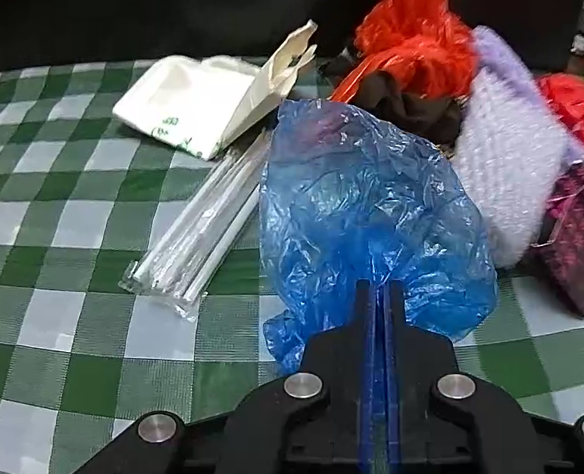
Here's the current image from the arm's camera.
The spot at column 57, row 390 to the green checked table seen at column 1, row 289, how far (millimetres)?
Roughly 71 millimetres

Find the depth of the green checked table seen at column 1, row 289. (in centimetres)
Roughly 20.9 centimetres

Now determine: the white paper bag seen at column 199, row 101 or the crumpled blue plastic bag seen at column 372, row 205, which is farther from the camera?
The white paper bag

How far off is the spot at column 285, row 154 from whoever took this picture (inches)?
Roughly 6.1 inches

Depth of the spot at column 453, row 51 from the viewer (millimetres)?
Roughly 246 millimetres

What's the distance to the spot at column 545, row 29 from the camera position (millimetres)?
Roughly 307 millimetres

